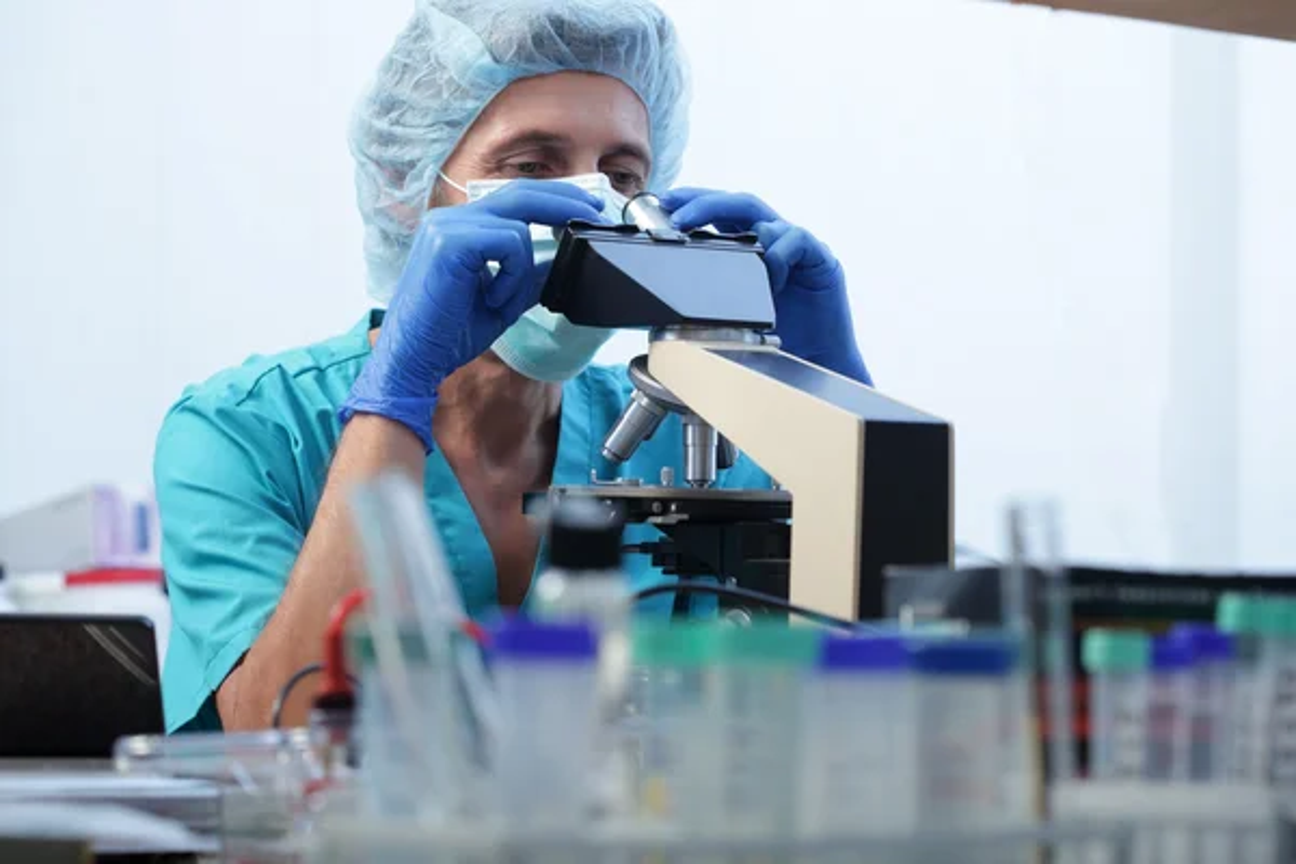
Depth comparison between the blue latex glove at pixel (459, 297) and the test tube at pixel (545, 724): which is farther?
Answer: The blue latex glove.
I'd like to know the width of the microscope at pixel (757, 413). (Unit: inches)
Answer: Approximately 6.1 inches.
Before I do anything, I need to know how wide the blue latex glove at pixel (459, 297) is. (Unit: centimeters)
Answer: Approximately 8.5 centimeters.
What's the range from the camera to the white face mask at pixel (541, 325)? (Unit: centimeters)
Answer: Approximately 192.4 centimeters.
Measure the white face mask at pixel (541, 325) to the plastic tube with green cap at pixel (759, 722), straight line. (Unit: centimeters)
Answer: Approximately 102.7 centimeters.
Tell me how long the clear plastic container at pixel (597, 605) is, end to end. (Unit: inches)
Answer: Approximately 4.7 inches.
